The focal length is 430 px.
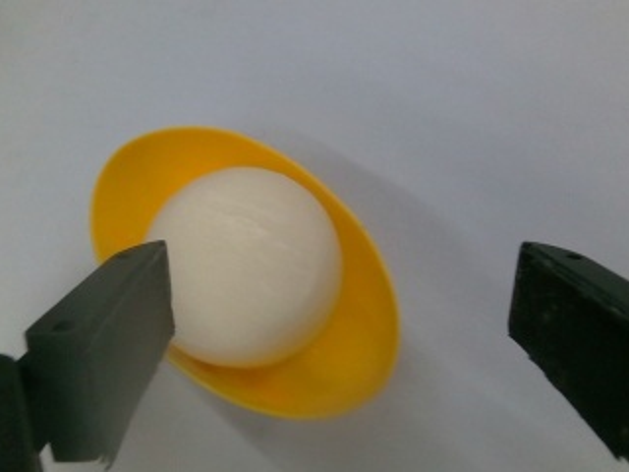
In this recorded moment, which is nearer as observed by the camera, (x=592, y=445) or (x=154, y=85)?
(x=592, y=445)

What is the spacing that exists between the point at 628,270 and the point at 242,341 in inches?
6.17

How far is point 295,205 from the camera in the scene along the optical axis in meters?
0.153

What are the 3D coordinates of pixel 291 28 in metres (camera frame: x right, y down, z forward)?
(-0.013, -0.122, 0.251)

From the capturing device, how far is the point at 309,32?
0.248m

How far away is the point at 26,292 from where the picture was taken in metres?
0.212

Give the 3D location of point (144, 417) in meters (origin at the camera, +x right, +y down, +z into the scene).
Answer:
(-0.073, 0.078, 0.180)

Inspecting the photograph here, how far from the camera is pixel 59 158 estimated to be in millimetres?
241

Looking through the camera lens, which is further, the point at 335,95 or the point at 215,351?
the point at 335,95

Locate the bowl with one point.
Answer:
(354, 335)

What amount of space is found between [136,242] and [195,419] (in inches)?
3.07

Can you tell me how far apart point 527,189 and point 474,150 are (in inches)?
1.19

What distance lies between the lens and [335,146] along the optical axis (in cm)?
21.8

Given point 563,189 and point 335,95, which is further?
point 335,95

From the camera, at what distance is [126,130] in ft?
0.792

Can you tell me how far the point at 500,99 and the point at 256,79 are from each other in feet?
0.426

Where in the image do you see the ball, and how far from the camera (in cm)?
(246, 278), 14.5 cm

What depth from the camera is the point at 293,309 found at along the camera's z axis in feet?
0.485

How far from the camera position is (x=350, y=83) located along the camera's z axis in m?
0.231
